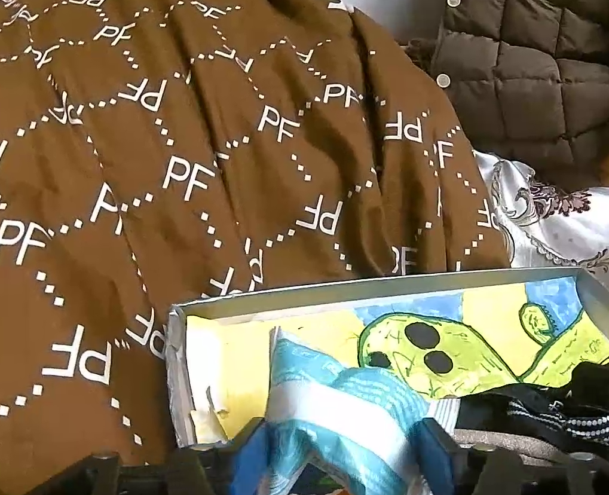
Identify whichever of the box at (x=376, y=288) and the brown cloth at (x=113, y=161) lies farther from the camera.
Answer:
The box
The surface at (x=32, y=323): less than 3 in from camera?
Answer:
No
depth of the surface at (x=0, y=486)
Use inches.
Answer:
5.1 in
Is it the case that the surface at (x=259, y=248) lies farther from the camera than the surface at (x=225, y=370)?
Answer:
Yes
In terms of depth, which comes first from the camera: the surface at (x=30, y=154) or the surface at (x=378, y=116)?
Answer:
The surface at (x=30, y=154)
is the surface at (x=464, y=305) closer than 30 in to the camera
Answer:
Yes
